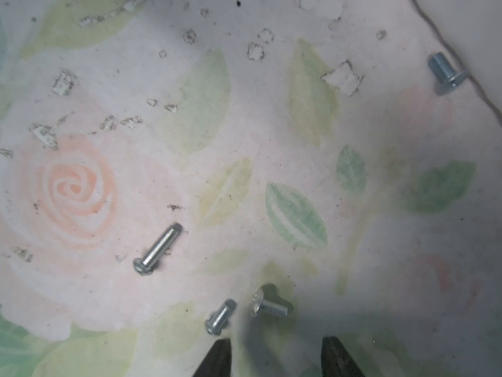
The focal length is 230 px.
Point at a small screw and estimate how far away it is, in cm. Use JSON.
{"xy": [220, 318], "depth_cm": 11.1}
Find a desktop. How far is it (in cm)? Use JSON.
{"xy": [403, 251], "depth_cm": 11.0}
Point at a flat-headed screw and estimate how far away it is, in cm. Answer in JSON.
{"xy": [270, 304], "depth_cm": 11.1}
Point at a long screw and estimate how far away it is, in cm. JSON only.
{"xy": [157, 249], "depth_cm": 10.9}
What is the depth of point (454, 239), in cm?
10.9
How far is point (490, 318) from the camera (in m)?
0.11
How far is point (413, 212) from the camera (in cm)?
10.9
